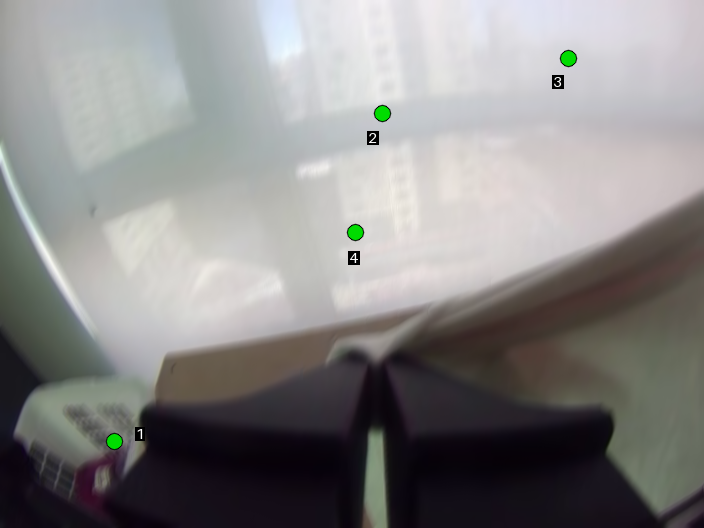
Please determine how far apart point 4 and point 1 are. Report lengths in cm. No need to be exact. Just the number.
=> 61
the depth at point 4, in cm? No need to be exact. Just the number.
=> 58
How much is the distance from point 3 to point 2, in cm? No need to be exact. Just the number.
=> 35
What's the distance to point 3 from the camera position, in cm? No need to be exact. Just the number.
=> 40
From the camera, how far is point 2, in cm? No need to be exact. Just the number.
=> 47
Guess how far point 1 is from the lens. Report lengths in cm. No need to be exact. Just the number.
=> 45
